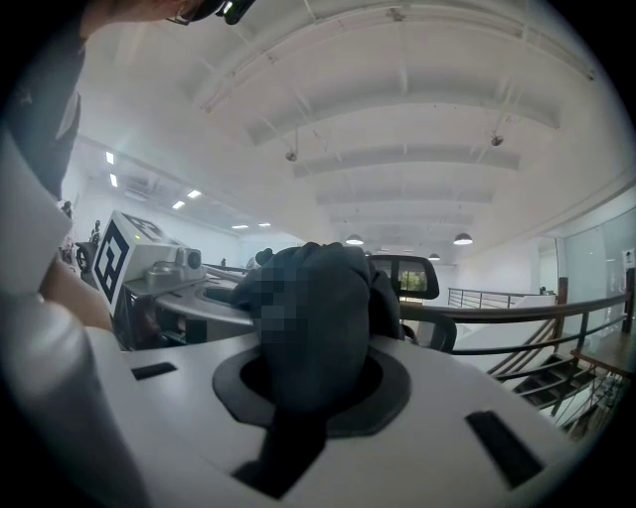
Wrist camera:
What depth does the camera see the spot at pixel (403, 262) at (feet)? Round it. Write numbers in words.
two feet
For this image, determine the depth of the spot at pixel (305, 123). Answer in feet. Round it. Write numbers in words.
seven feet
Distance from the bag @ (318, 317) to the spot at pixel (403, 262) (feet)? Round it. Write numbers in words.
two feet
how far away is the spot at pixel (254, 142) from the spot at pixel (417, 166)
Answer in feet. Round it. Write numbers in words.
twelve feet
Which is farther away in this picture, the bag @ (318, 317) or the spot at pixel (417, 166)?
the spot at pixel (417, 166)
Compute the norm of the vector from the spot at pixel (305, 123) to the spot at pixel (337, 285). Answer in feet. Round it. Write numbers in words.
ten feet
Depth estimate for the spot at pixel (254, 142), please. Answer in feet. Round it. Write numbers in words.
nine feet
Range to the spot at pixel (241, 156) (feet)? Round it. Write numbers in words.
nine feet
